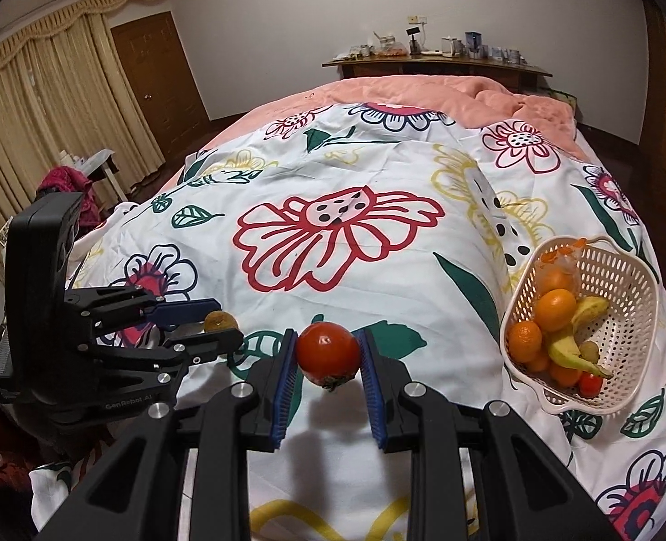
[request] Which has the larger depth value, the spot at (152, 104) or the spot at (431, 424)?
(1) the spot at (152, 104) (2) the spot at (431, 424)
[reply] (1) the spot at (152, 104)
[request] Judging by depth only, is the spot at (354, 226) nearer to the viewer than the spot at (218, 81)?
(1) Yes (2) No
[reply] (1) Yes
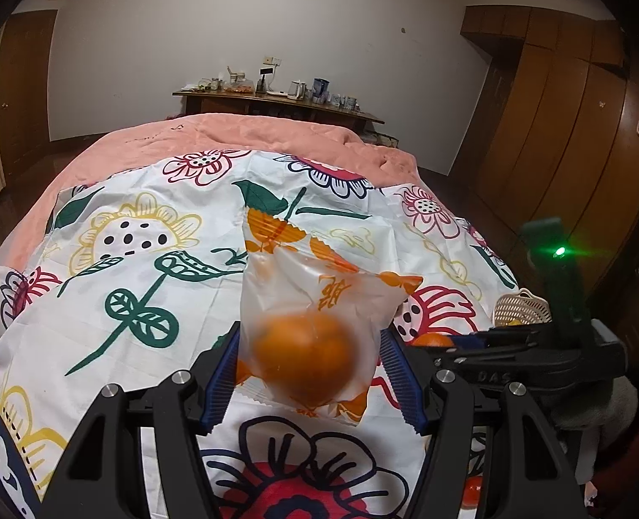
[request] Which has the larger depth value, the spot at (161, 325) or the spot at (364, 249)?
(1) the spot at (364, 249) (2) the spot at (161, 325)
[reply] (1) the spot at (364, 249)
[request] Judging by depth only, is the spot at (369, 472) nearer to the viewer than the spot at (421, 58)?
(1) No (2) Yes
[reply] (2) Yes
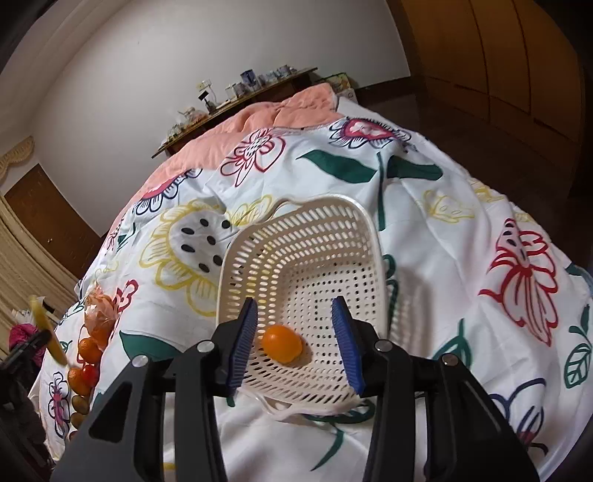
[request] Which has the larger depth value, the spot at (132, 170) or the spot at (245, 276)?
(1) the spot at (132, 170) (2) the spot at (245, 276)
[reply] (1) the spot at (132, 170)
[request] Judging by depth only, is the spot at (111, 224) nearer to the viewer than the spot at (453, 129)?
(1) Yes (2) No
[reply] (2) No
